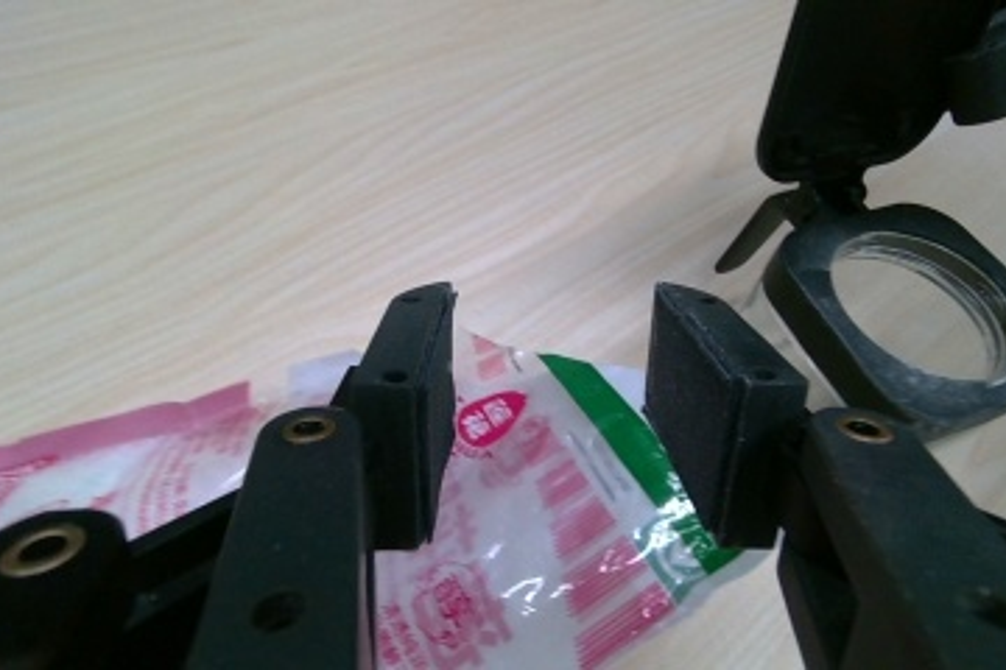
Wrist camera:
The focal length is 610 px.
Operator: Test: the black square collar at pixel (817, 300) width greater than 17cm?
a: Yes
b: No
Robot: b
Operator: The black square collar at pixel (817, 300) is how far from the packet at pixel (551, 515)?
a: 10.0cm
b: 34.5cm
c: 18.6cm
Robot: a
